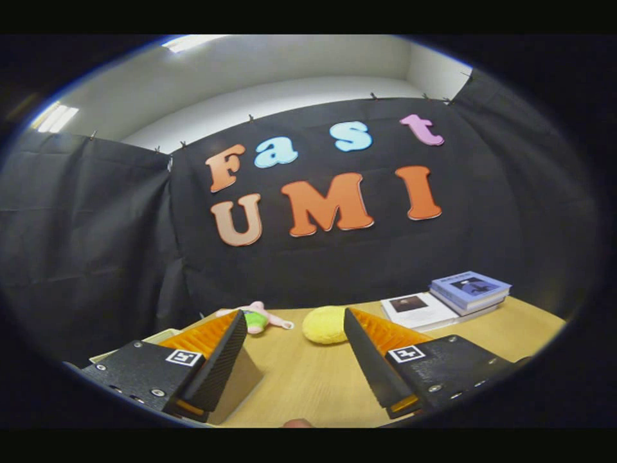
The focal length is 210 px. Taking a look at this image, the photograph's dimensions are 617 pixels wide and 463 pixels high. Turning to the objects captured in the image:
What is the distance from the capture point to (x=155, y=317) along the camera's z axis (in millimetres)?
811

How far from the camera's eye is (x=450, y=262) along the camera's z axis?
27.26 inches

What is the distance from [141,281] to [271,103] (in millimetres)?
1477

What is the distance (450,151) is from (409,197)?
0.358 metres

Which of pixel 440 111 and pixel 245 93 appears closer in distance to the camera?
pixel 440 111

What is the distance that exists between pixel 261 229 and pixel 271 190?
7.86 inches

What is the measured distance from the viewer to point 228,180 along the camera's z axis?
0.923 meters

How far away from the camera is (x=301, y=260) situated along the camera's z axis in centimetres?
83.5

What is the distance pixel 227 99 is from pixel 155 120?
988mm

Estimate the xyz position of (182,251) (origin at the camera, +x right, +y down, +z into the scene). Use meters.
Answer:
(-0.681, 0.121, 0.996)

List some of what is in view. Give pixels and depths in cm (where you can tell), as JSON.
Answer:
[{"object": "round yellow plush", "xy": [326, 325], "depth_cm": 43.5}, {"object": "wooden table", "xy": [313, 379], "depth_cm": 31.1}, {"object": "white wall", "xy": [294, 96], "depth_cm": 114.0}, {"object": "white book", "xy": [416, 309]}, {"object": "small pink plush toy", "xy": [260, 317]}]

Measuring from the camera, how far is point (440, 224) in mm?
722

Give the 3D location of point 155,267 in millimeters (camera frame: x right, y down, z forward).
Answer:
(-789, 209, 870)

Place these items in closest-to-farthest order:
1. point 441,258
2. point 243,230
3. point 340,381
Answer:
point 340,381 → point 441,258 → point 243,230

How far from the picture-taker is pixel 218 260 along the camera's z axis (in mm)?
941

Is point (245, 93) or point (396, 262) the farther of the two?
point (245, 93)

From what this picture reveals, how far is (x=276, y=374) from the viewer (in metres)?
0.338

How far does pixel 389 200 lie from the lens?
0.768 metres
